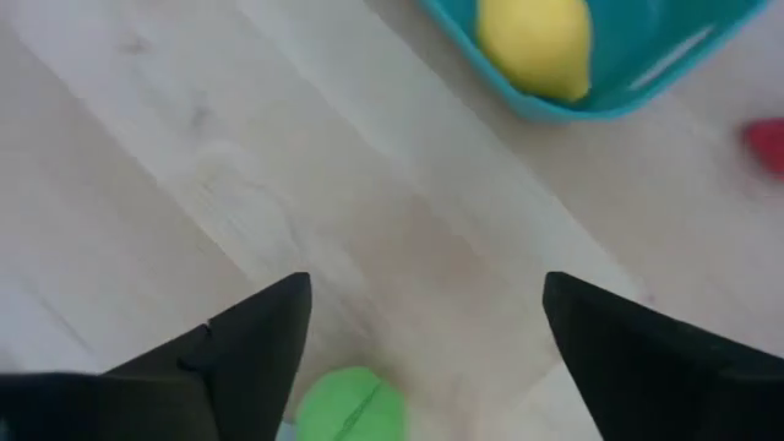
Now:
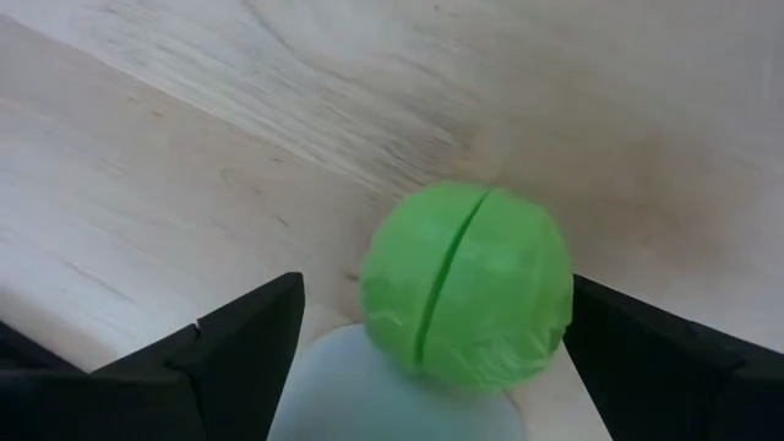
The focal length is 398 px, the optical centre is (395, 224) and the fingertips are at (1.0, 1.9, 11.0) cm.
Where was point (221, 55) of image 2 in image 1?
[264, 243]
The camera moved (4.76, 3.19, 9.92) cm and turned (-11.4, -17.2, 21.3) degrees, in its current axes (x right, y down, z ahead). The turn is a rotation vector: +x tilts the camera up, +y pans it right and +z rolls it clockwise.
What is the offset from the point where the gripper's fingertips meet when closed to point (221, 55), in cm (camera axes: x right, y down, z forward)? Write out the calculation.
In image 1: (264, 243)
Lens distortion: small
With the camera's turn undone = (264, 243) rotated by (11.4, 17.2, -21.3) degrees = (386, 188)
Parallax in x = 386 - 221 = 165 px
Pixels from centre = 386 - 395 = -9 px
Depth = (focal length × move right - pixels from centre × move ahead) / parallax = (398 × 4.76 - (-9) × 9.92) / 165 = (1894.48 - (-89.28)) / 165 = 1983.76 / 165 = 12.0 cm
Right of the camera = (x - centre x) × depth / focal length = (221 - 395) × 12.0 / 398 = -5.2 cm
Down from the camera = (y - centre y) × depth / focal length = (55 - 224) × 12.0 / 398 = -5.1 cm
From the fingertips = (right, down, depth) - fingertips = (-5.2, -5.1, 12.0) - (1.0, 1.9, 11.0) = (-6.2, -7.0, 1.0) cm
Would the fingertips close on that exact spot? no
